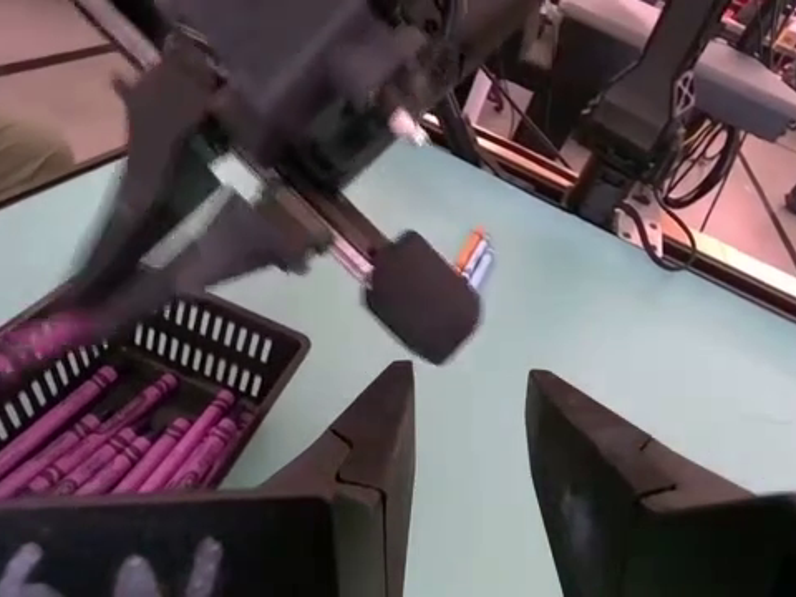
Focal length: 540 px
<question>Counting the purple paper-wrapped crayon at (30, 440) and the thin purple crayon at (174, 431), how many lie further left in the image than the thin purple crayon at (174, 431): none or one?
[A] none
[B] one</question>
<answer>B</answer>
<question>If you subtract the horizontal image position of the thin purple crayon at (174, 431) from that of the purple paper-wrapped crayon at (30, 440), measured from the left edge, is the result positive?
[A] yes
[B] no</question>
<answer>B</answer>
